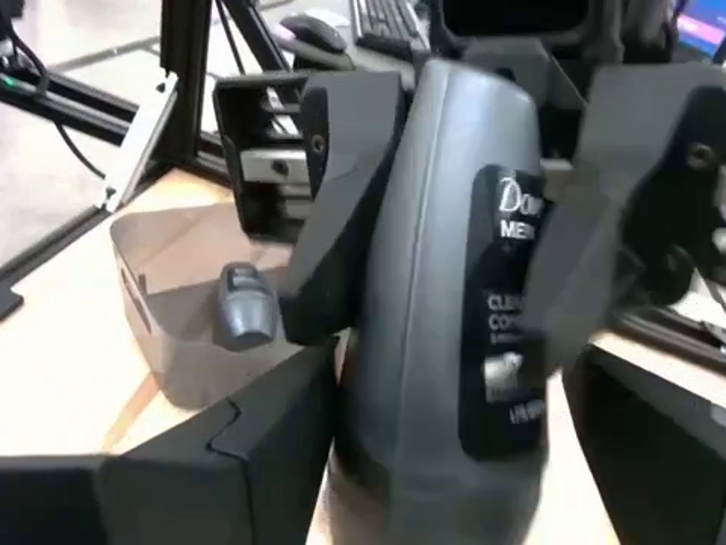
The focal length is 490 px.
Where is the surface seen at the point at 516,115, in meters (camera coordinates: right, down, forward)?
(0.028, -0.028, 0.087)

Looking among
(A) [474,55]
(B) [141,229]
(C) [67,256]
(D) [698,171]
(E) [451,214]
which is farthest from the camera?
(C) [67,256]

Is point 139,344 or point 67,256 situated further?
point 67,256

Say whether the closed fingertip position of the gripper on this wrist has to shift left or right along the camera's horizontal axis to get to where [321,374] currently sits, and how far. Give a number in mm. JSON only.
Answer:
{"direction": "left", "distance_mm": 28}

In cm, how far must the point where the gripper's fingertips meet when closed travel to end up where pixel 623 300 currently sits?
4.6

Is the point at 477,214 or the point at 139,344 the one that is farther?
the point at 139,344

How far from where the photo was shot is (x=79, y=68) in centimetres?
257.3

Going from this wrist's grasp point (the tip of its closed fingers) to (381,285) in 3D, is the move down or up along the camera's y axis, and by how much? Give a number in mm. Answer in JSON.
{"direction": "up", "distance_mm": 17}

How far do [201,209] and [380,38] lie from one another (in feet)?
2.357

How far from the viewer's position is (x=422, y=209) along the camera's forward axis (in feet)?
0.275

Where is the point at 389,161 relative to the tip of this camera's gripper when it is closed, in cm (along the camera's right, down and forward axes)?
(-1.4, -4.4, 0.4)

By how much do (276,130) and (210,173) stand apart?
1.444 feet

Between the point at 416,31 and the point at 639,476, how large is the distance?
3.816ft

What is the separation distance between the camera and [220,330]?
378 mm

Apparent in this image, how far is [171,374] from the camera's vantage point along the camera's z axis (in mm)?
337

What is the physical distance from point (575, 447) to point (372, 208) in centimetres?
40.8

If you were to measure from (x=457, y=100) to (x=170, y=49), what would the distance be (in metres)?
0.509

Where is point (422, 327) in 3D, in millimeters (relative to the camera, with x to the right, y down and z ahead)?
(10, 9, 82)

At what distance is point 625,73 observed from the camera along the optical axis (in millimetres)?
106

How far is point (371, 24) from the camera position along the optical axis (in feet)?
3.386

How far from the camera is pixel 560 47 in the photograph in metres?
0.139

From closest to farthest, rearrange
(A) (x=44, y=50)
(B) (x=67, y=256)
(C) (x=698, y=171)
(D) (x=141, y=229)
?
(C) (x=698, y=171)
(D) (x=141, y=229)
(B) (x=67, y=256)
(A) (x=44, y=50)

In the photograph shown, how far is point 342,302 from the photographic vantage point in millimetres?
90

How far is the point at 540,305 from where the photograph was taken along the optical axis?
0.071 m

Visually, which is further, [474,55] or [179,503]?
[474,55]

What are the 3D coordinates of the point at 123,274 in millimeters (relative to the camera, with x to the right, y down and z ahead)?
(-167, 2, 360)

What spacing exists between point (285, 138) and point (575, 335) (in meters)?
0.123
